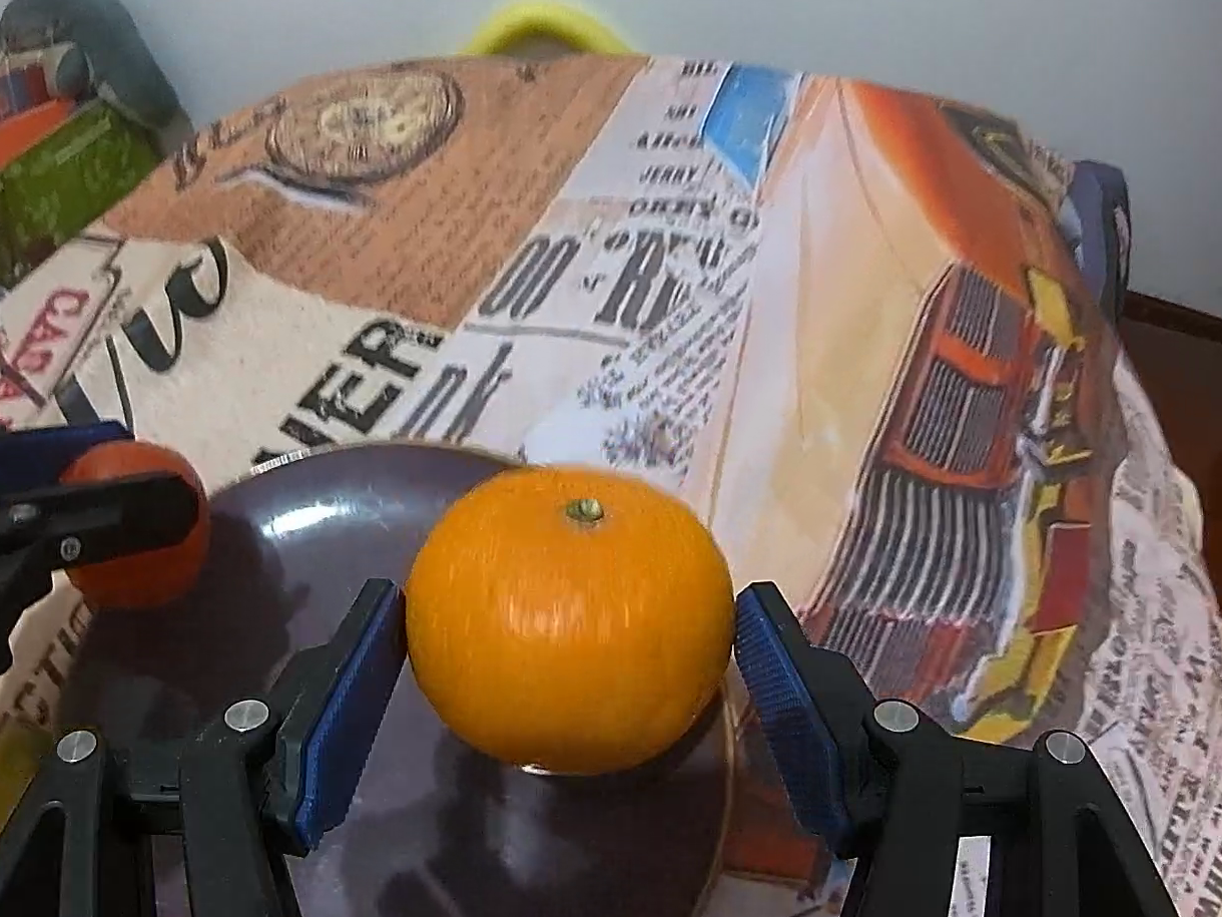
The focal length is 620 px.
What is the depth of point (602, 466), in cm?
20.2
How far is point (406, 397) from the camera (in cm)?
23.8
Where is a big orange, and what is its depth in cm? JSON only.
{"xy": [570, 602], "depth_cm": 9.6}
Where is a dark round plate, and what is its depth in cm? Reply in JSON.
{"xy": [486, 910], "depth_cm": 11.6}
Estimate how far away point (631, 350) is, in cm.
22.9
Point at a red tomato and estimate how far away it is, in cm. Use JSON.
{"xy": [158, 575], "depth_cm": 12.8}
